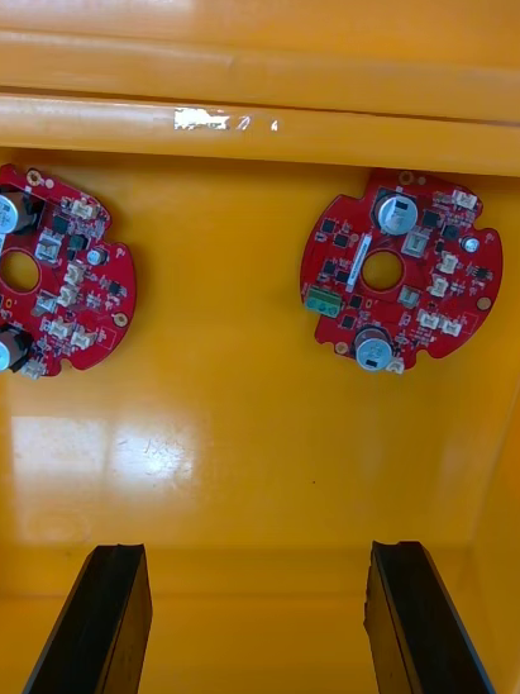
Operator: Work out how far the surface at 311,133 is from the surface at 239,465. I need it in inches.
Robot: 7.4
Operator: Report the depth value at the surface at 311,133. I need it in inches.
Robot: 5.9
Operator: From the surface at 163,556, how far is the surface at 208,69 in inches?
Robot: 10.7
Operator: Depth of the surface at 239,465 from the viewer in inches?
Robot: 11.1
Operator: what's the real distance the surface at 363,70 to the surface at 319,243
I need it in inches.
Robot: 3.5
Operator: Which one's nearer, the surface at 163,556 or the surface at 363,70?
Robot: surface at 363,70
